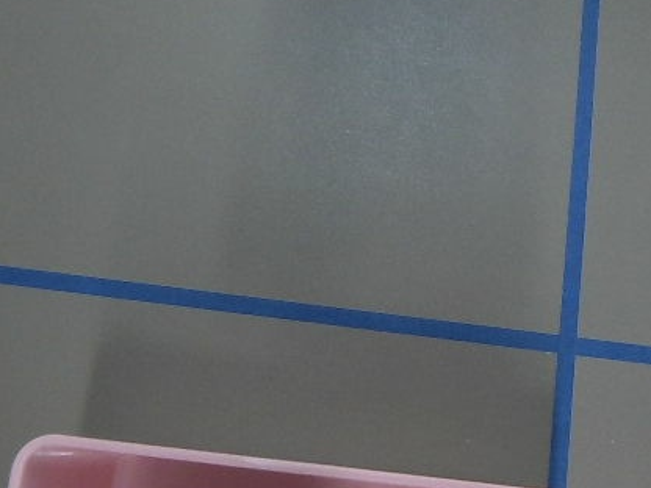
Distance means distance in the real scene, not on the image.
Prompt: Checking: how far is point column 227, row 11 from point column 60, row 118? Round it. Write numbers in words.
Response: Twelve centimetres.

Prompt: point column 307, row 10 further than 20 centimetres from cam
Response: Yes.

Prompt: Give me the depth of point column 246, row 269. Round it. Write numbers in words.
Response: Forty-one centimetres.

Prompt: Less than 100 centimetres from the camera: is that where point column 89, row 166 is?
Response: Yes.

